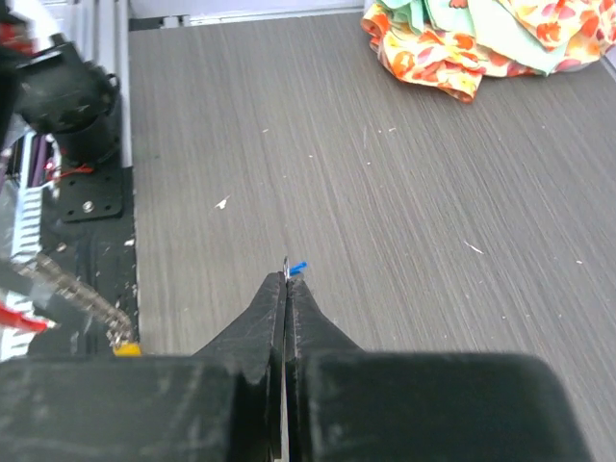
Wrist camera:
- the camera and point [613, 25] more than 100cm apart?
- No.
